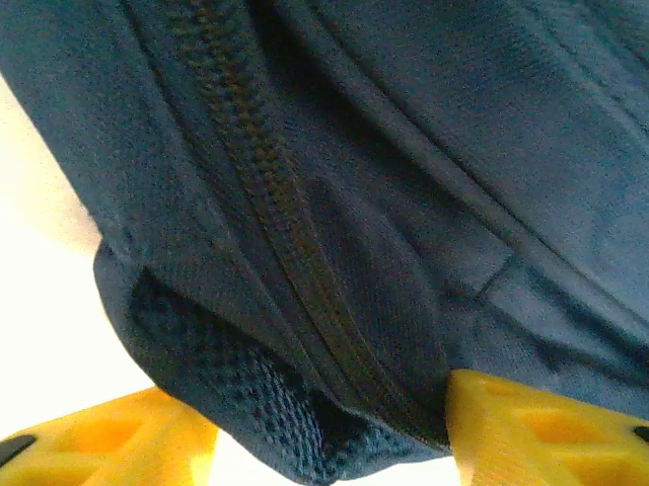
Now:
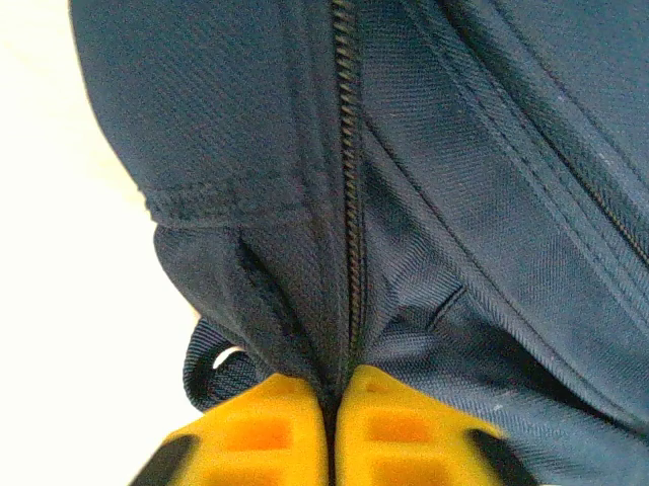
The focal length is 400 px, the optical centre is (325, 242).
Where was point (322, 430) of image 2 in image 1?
on the gripper
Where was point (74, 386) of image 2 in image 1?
out of view
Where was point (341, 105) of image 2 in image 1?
moved
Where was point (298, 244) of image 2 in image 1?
moved
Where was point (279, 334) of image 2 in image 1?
moved
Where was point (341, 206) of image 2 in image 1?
moved
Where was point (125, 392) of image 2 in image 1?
out of view
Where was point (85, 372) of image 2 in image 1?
out of view
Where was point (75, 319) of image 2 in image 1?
out of view
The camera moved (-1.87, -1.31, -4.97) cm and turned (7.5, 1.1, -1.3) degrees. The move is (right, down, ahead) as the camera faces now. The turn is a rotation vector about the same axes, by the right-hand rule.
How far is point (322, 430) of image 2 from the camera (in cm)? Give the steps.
Match in image 1: it moves with the camera, so can't triangulate
Depth: about 6.6 cm
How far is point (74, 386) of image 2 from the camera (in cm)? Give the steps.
Match in image 1: out of view, so can't triangulate
Depth: about 13.2 cm
